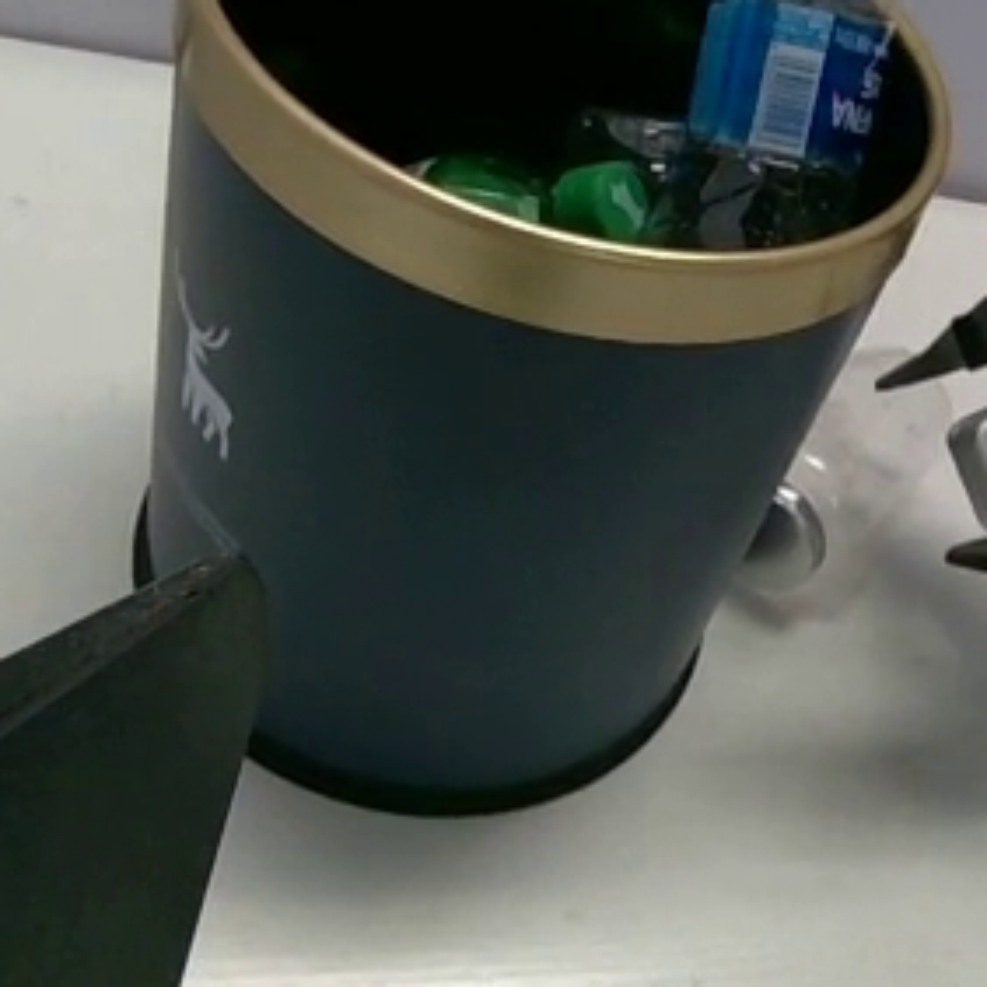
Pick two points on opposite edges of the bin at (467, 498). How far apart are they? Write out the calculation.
Real size ≈ 20.0 cm
Opposite edges: (163, 292), (858, 331)
Size in the image = √((858 − 163)² + (331 − 292)²) = 696 px
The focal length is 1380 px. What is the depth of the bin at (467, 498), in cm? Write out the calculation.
Depth = focal length × real size / size in the image = 1380 × 20.0 / 696 = 39.7 cm
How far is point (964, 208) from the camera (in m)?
0.876
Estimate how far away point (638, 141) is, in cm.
45.5
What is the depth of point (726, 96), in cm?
41.0
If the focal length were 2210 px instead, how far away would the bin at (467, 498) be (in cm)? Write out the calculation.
Depth = focal length × real size / size in the image = 2210 × 20.0 / 696 = 63.5 cm
